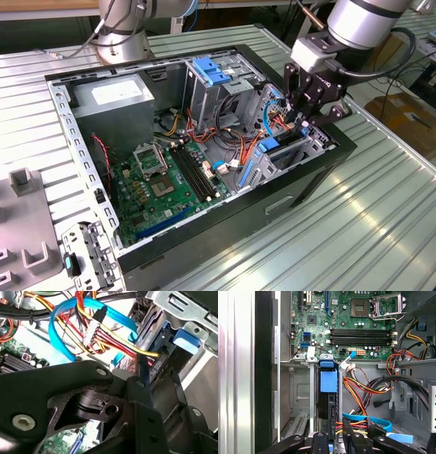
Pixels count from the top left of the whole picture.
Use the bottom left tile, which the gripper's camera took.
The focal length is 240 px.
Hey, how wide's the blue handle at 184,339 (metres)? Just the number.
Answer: 0.01
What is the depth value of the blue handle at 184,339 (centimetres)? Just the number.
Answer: 15
